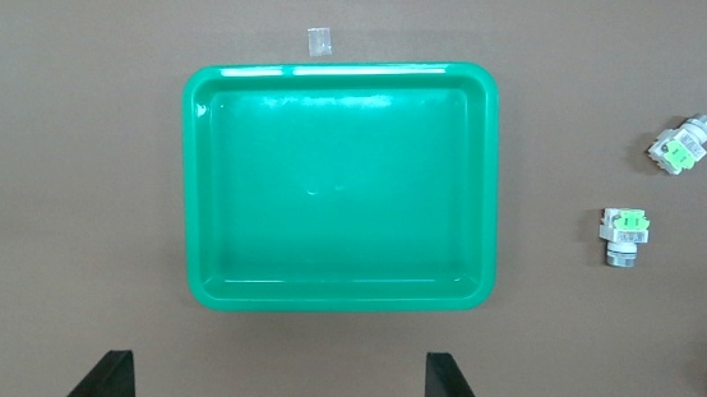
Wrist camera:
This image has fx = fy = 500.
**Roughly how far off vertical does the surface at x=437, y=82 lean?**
about 35°

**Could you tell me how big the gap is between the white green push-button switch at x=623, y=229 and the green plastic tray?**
about 12 cm

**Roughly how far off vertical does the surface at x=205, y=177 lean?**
about 21°

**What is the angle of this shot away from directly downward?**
about 9°

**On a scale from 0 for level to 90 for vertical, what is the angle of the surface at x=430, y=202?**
about 1°

